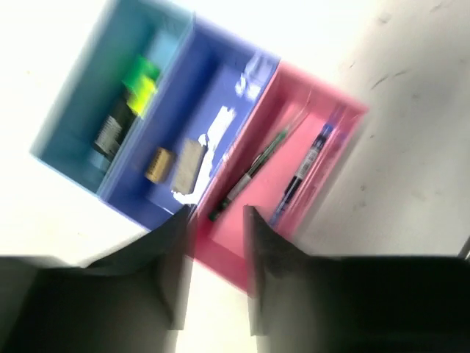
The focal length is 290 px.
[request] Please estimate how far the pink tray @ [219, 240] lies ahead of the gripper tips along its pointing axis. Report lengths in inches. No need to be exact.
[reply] I'd say 2 in.
